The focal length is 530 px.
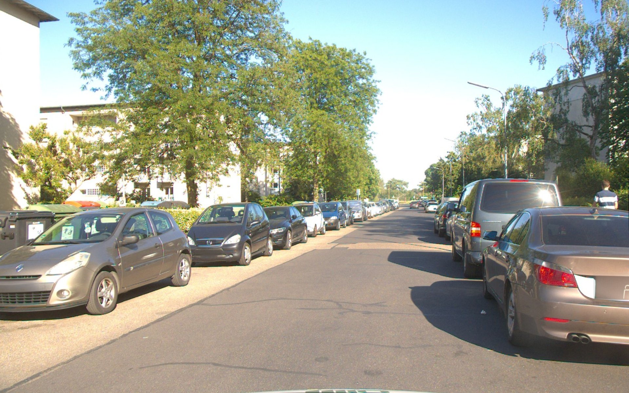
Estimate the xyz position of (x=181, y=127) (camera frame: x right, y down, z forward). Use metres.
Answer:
(-6.51, -2.95, 25.00)

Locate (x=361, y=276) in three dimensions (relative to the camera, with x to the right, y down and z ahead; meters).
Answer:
(0.84, 1.61, 10.71)

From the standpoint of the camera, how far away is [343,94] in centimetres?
6695

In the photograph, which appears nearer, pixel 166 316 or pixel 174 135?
pixel 166 316

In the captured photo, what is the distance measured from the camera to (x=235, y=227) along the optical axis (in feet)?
44.2

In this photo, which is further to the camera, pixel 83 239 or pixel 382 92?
pixel 382 92

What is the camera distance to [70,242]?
7894 millimetres

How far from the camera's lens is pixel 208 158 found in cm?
2578

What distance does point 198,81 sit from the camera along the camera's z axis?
31811 millimetres

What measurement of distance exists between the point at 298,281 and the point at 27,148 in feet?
88.5

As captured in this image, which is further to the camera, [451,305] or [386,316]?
[451,305]

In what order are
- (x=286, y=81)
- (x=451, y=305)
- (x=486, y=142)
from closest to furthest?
(x=451, y=305)
(x=286, y=81)
(x=486, y=142)

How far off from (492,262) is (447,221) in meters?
13.3

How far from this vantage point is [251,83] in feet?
91.3

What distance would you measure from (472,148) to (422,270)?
5953 centimetres

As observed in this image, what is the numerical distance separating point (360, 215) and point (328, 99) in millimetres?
32696

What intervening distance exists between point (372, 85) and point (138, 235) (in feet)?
204

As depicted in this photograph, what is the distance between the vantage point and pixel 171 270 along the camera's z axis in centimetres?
963

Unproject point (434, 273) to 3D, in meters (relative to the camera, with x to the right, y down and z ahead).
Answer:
(2.46, 1.64, 11.33)

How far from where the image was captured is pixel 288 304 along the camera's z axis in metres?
8.00

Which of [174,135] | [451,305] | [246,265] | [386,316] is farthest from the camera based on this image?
[174,135]

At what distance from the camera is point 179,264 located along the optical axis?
32.4 ft

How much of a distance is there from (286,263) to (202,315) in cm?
610
